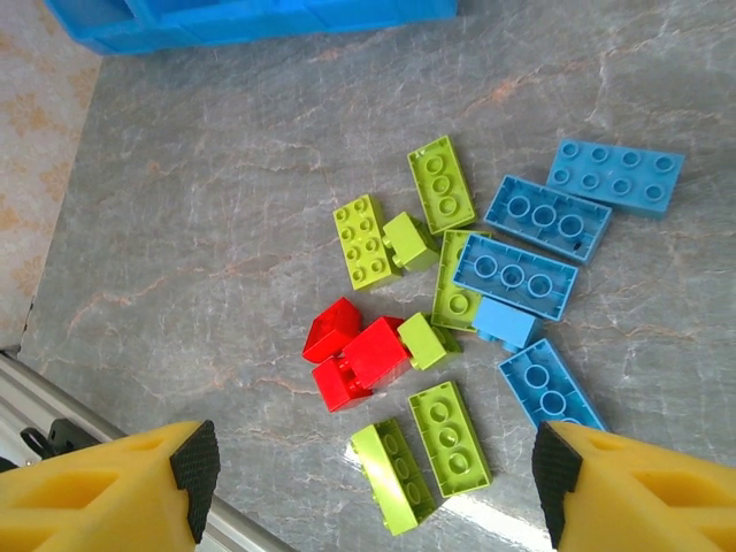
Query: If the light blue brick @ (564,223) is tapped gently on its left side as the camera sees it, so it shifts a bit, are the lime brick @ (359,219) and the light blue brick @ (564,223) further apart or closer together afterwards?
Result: further apart
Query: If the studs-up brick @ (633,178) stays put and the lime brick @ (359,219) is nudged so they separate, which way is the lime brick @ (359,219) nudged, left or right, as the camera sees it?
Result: left
